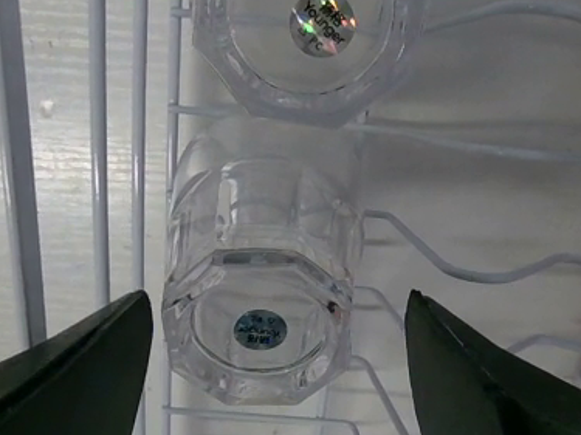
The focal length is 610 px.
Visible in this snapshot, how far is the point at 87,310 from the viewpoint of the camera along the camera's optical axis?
247 millimetres

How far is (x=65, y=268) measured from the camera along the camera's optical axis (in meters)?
0.240

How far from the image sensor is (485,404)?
8.3 cm

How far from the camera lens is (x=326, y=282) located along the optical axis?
0.477 ft

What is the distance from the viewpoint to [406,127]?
22.4cm

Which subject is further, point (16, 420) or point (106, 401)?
point (106, 401)

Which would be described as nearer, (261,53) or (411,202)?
(261,53)

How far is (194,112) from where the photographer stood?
20.2 cm

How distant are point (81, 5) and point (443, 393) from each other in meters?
0.171

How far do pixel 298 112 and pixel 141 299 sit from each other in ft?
0.184

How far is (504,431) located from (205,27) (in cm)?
9.2

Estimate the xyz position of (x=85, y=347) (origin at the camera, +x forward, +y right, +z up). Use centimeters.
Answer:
(10.7, -3.6, -2.3)

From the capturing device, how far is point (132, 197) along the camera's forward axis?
0.230 metres

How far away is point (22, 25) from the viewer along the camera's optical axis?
206mm

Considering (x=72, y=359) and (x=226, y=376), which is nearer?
(x=72, y=359)

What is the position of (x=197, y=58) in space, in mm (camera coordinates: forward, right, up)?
(213, -32, 55)

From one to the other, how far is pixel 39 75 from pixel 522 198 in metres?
0.184
